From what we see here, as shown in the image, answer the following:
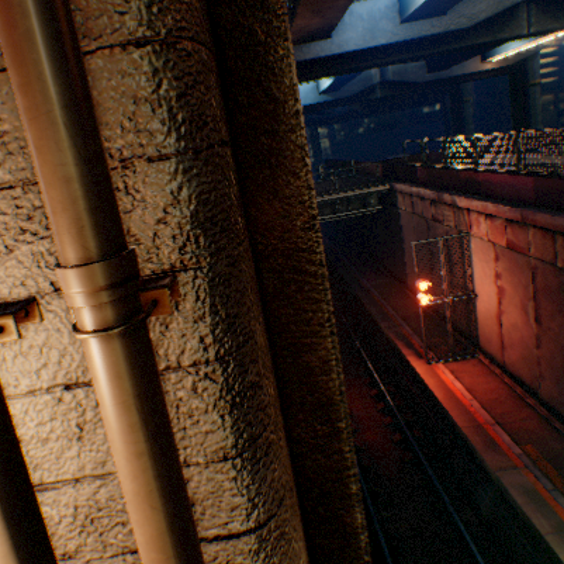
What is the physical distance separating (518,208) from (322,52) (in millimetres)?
12509

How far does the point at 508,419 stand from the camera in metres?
14.8

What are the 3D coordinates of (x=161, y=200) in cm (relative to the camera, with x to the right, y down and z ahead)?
(-44, -30, 157)

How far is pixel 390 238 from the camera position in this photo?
28141 mm

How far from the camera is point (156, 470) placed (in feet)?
4.76

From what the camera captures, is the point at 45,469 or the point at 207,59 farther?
the point at 45,469

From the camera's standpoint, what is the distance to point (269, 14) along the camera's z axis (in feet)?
6.96

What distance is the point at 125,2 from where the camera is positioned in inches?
54.4

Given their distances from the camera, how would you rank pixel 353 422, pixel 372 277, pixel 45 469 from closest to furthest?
pixel 45 469 < pixel 353 422 < pixel 372 277

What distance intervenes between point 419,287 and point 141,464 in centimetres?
1696

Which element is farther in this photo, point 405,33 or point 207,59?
point 405,33

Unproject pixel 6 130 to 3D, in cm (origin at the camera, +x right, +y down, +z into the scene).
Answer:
(-97, -53, 146)

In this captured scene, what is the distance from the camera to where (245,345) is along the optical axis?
73.6 inches

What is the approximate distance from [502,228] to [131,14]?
1544 centimetres

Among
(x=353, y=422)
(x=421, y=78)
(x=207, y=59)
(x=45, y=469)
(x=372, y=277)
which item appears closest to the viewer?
(x=207, y=59)

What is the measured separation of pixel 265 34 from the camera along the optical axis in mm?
2143

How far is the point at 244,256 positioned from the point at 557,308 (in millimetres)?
13573

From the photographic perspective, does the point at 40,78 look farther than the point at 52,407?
No

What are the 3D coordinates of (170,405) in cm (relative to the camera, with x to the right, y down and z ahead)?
(-45, 48, 180)

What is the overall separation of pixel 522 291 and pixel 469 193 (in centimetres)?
432

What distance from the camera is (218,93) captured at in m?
1.84

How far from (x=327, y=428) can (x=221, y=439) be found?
1075 millimetres

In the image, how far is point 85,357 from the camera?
1.71 m
